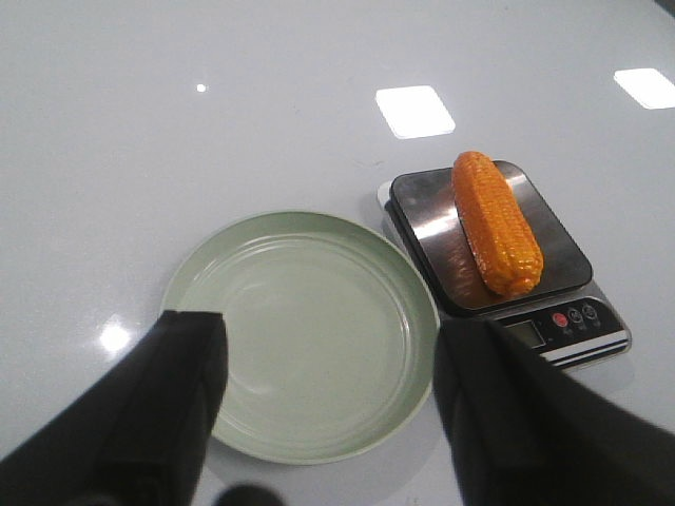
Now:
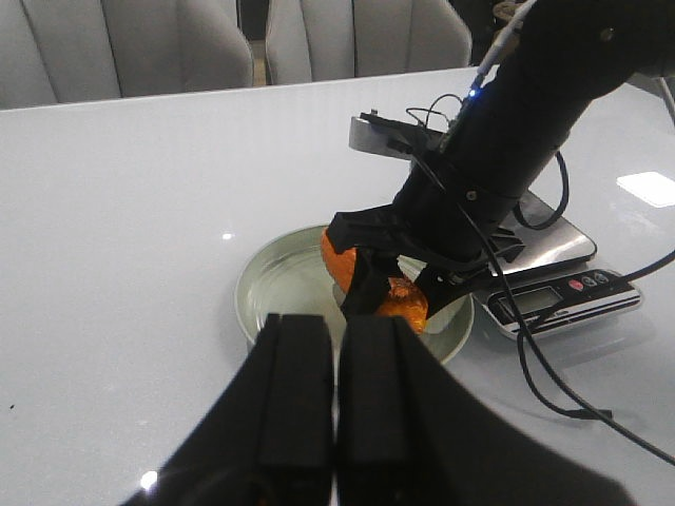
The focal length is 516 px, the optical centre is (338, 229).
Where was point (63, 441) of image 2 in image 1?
out of view
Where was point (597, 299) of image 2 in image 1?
[581, 342]
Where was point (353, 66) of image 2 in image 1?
out of view
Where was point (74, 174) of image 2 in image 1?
out of view
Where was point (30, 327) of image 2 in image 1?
out of view
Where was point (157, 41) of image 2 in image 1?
out of view
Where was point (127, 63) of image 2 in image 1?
out of view
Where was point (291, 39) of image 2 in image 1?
out of view
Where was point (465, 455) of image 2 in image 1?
on the gripper
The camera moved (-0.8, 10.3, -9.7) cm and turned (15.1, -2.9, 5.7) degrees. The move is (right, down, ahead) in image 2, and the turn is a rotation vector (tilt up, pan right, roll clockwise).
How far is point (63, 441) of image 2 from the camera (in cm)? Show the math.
Same point in image 1: out of view, so can't triangulate
Depth ≈ 34.6 cm
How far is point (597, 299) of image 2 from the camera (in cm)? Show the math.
Same point in image 1: (581, 342)
Lens distortion: small
Corrected for the turn = (581, 342) rotated by (-15.1, 2.9, -5.7) degrees = (658, 472)
Shift in y = 472 - 299 = 173 px
Pixels from centre = 472 - 229 = 243 px
Depth = (focal length · move down - pixels from centre · move ahead) / shift = (516 · 10.3 - 243 · (-9.7)) / 173 = (5314.8 - (-2357.1)) / 173 = 7671.9 / 173 = 44.3 cm
